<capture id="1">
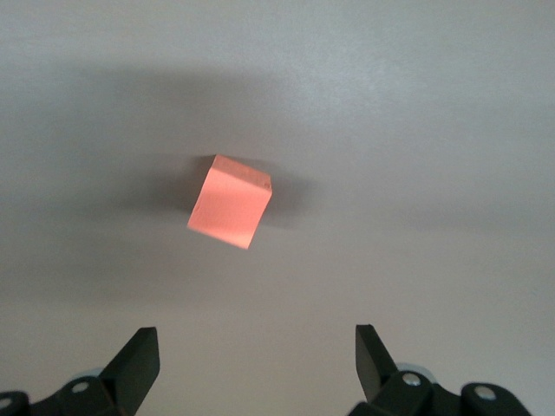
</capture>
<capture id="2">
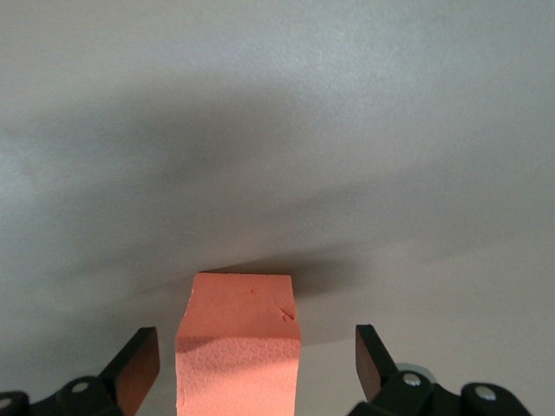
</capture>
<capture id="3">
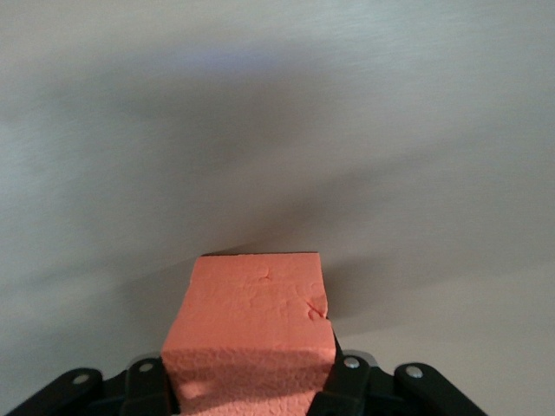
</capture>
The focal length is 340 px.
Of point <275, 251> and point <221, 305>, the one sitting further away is point <275, 251>.
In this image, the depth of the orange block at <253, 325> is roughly 5in.
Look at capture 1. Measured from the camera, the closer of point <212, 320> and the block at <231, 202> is the block at <231, 202>.
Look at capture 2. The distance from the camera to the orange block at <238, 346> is 6in.
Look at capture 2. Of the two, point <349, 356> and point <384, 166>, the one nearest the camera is point <384, 166>.
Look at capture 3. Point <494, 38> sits 5in from the camera.
